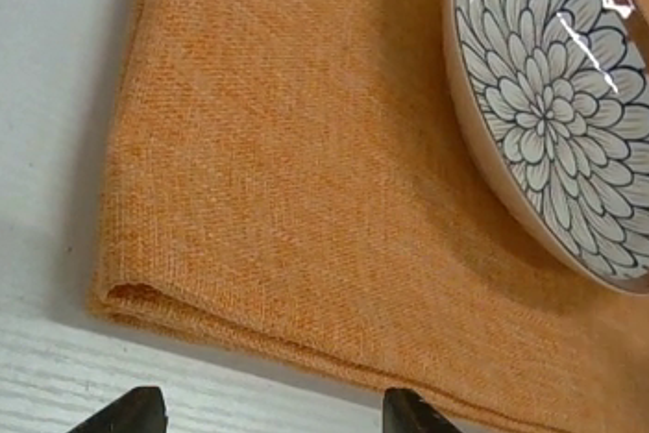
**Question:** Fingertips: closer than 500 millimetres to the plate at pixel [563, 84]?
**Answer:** Yes.

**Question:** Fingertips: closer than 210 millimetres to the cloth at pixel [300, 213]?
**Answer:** Yes.

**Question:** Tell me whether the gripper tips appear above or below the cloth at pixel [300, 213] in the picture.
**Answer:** Below.

